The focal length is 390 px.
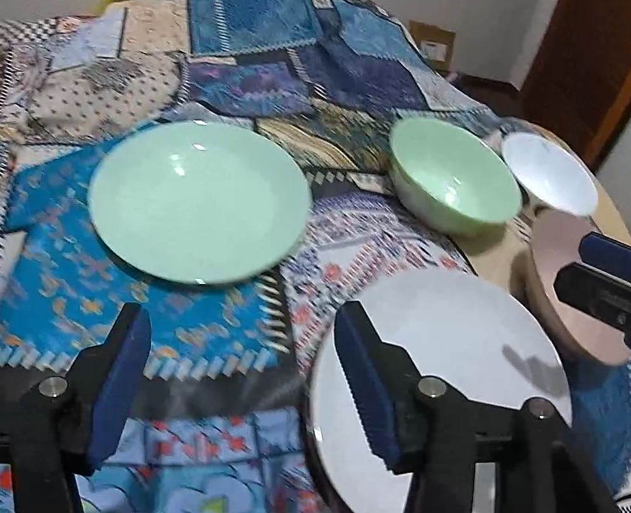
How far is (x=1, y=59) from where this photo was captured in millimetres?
575

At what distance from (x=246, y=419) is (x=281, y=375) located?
0.036 meters

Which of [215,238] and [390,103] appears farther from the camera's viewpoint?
[390,103]

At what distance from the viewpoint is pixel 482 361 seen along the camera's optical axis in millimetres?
259

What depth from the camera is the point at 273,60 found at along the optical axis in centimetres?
62.8

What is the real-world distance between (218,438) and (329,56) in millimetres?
588

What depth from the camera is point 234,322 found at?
25.9 cm

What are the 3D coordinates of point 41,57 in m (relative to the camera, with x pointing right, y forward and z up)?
(-0.580, 0.612, 0.424)

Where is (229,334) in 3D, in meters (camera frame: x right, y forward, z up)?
(-0.056, 0.254, -0.052)

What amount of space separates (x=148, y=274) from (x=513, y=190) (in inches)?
13.54

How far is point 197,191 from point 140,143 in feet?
0.247

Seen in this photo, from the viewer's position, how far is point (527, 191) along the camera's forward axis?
0.377 m

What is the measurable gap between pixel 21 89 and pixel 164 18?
34.4cm

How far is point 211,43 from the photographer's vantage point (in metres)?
0.637

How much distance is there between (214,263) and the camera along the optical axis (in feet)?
0.911

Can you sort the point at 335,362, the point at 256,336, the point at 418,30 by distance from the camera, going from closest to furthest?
the point at 335,362 < the point at 256,336 < the point at 418,30

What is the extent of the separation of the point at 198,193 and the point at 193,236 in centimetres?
4.8

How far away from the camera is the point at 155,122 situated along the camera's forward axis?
0.346 metres

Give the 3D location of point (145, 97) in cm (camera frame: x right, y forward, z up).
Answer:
(-23.9, 48.7, 22.6)

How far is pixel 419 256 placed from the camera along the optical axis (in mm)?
313

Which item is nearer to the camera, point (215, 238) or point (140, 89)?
point (215, 238)

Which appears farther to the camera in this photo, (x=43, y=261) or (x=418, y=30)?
(x=418, y=30)

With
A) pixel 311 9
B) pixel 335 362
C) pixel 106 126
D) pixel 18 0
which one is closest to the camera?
pixel 335 362
